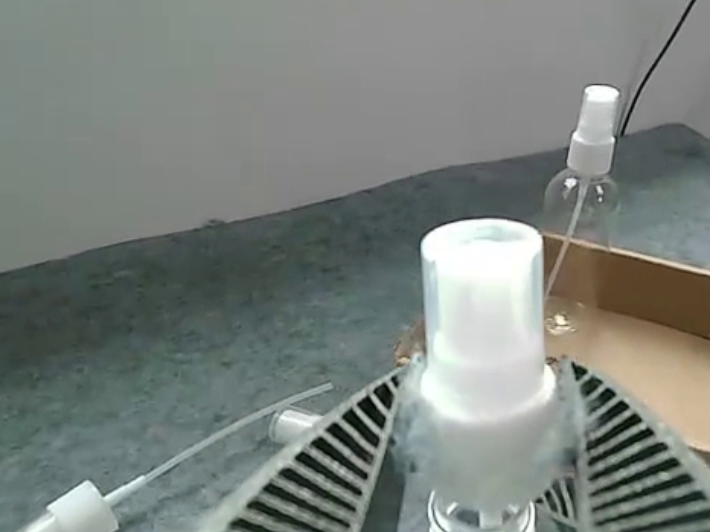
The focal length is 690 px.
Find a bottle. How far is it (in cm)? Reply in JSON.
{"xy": [582, 192], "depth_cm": 37.5}
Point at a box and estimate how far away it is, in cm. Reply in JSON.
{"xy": [663, 325], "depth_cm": 43.1}
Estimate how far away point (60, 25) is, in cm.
38.7
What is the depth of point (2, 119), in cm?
39.2
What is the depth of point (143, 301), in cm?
41.7
